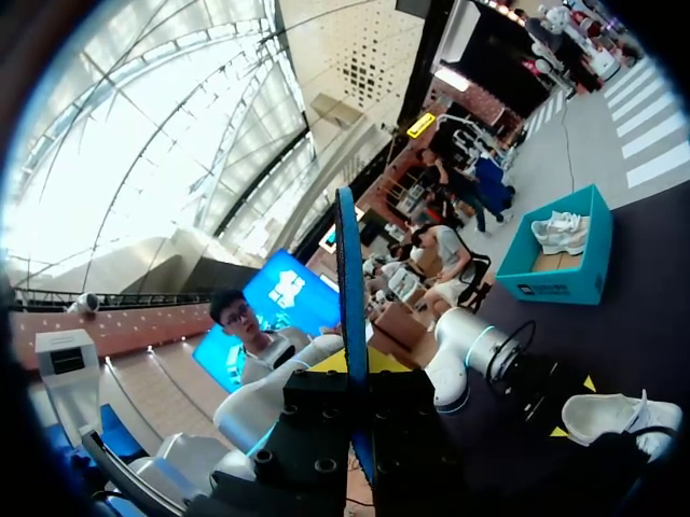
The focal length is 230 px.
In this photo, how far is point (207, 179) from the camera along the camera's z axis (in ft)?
13.620

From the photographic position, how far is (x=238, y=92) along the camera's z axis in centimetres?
330.6

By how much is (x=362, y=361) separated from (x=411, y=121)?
7.509 meters

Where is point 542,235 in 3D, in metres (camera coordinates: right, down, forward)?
(0.613, -0.100, 0.576)

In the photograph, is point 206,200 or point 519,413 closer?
point 519,413

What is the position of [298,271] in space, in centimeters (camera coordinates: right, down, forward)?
(-42.3, 4.8, 151.8)

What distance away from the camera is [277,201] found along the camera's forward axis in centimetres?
608.3

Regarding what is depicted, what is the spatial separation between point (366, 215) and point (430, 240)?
528.3 cm

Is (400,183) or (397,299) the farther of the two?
(400,183)

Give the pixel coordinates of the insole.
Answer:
(350, 269)

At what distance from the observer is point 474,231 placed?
12.907 ft

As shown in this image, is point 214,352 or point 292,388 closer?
point 292,388

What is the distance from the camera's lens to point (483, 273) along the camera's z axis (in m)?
1.868

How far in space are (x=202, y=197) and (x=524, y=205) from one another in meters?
6.338

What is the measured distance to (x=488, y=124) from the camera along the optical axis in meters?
4.729

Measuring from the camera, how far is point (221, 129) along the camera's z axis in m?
3.678

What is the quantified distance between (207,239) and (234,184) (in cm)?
153.8

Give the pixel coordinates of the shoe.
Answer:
[615, 415]

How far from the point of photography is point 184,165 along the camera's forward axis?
11.141 feet
